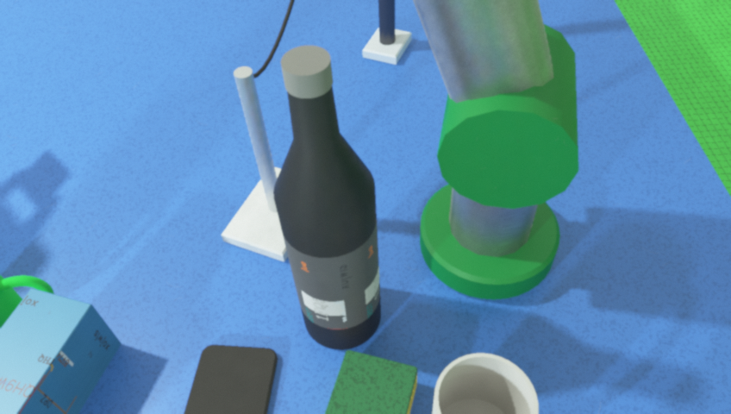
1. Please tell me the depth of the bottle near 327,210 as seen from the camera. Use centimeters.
41.6
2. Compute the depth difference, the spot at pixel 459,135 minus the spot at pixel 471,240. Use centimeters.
-12.8
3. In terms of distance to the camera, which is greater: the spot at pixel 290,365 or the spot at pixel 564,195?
spot at pixel 564,195
